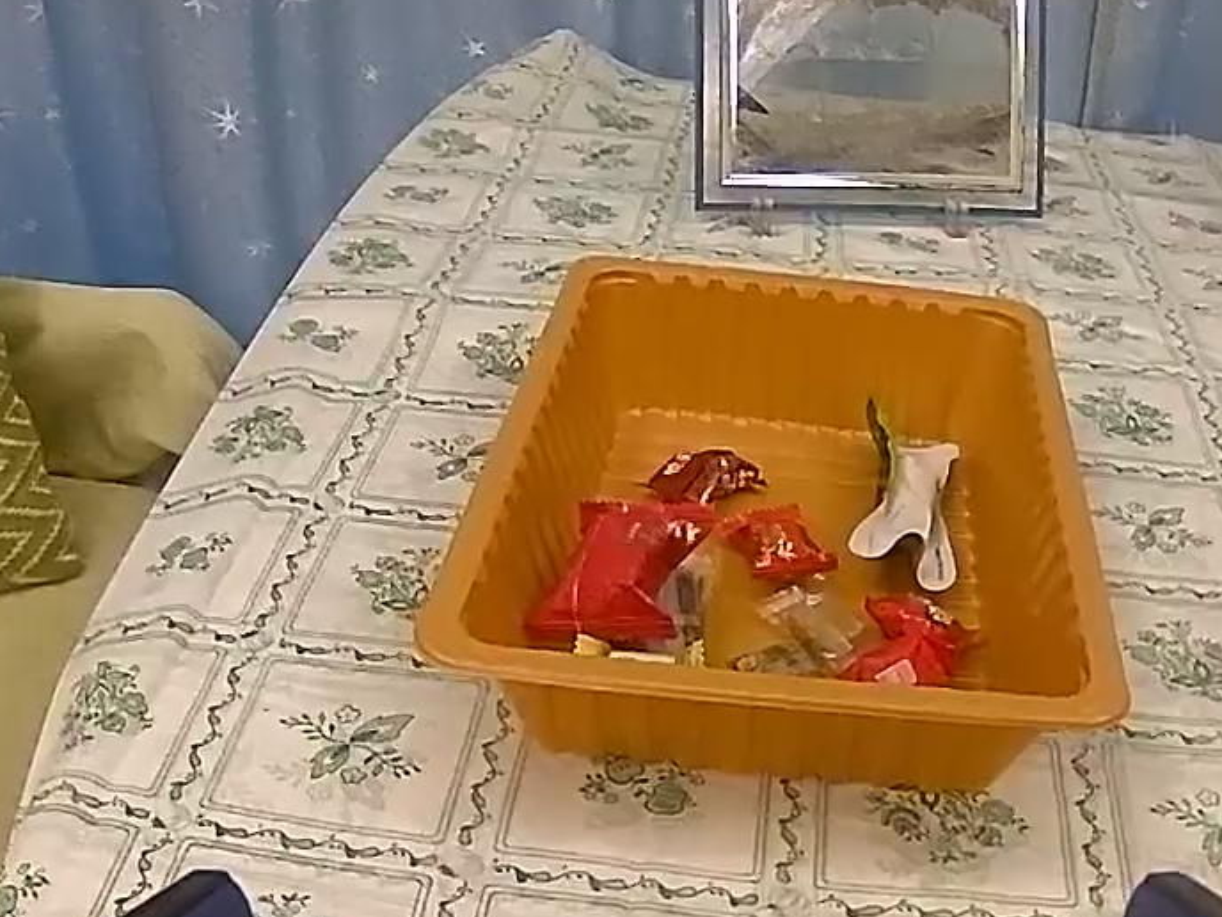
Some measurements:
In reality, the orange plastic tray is twenty-one centimetres wide.
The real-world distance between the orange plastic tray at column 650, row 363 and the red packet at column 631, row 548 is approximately seventeen centimetres.
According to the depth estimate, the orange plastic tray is sixty centimetres from the camera.
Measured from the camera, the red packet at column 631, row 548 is forty-five centimetres away.
